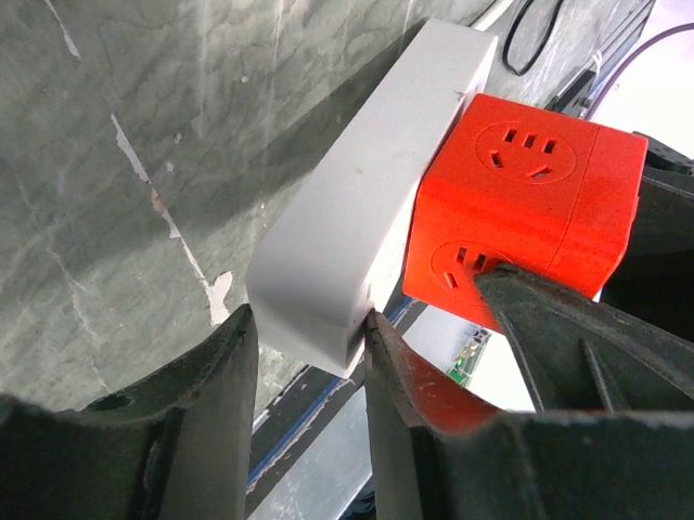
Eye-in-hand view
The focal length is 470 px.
- I want to know how far point 165,294 is from the camera. No need to be exact. Spell it out.
- Seventeen centimetres.
- Is a cube visible?
- Yes.
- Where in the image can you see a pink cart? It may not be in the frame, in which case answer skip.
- skip
- Point to any strip. It may not be in the frame, in which case answer skip.
- 364,217
